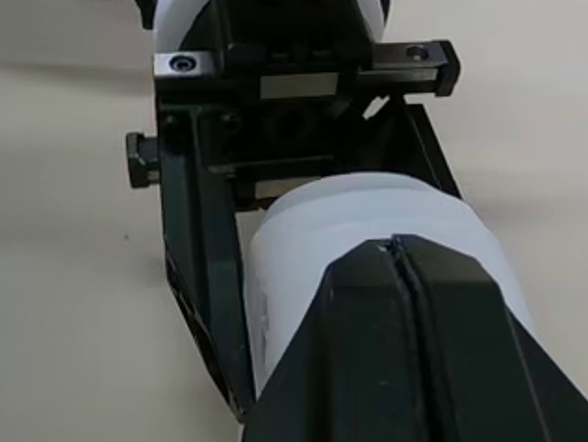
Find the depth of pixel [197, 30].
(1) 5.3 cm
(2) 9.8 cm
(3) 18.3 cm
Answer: (3)
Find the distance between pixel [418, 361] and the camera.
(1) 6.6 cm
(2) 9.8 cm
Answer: (1)
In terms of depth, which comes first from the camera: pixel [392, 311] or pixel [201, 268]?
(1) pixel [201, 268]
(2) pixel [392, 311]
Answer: (2)
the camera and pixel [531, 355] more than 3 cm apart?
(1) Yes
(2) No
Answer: (1)
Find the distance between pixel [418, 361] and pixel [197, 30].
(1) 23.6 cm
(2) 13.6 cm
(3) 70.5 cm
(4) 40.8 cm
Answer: (2)
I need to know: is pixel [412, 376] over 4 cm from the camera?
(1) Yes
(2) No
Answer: (1)
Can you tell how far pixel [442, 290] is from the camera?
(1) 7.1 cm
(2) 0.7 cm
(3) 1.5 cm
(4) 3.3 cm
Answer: (1)
